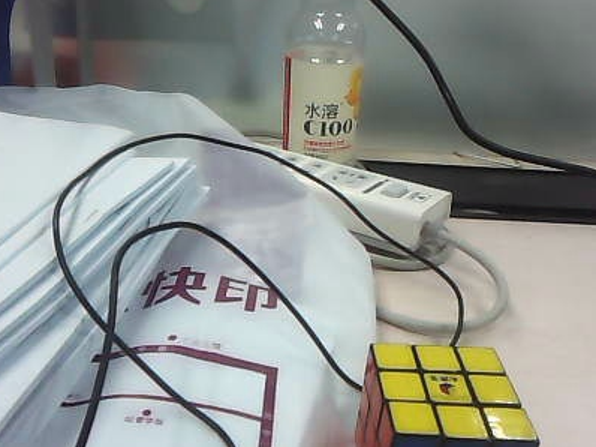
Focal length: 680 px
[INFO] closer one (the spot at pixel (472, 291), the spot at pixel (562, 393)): The spot at pixel (562, 393).
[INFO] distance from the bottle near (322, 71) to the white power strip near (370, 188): 0.113 m.
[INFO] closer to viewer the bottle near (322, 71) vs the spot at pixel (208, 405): The spot at pixel (208, 405).
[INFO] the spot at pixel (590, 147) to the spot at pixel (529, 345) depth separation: 0.299 m.
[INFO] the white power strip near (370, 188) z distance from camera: 0.487 m.
